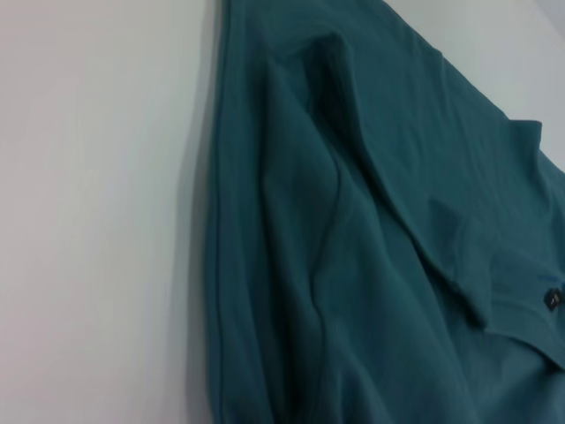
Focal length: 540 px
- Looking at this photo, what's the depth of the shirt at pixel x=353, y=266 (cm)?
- around 24.7 cm
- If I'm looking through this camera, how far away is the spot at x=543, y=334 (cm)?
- around 38.7 cm
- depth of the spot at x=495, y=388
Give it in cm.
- around 31.7 cm
